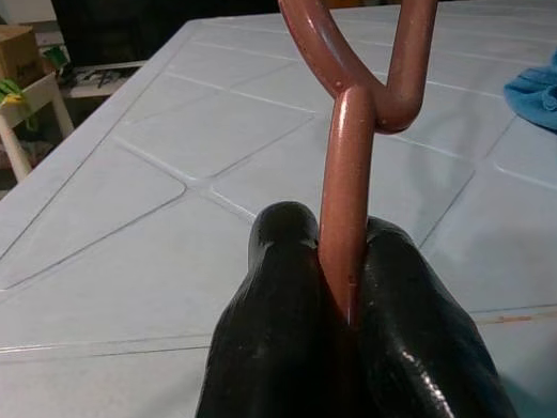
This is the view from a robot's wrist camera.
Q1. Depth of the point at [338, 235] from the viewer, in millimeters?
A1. 74 mm.

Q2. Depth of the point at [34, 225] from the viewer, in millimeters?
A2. 221 mm.

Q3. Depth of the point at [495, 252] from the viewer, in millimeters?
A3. 168 mm.

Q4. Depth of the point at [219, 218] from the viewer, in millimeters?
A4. 213 mm.

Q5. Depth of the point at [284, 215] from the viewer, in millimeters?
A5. 86 mm.

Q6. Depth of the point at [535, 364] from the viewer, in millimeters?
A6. 123 mm.

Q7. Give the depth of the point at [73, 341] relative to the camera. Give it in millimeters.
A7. 153 mm.

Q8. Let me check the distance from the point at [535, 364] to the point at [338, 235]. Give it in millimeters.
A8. 91 mm.

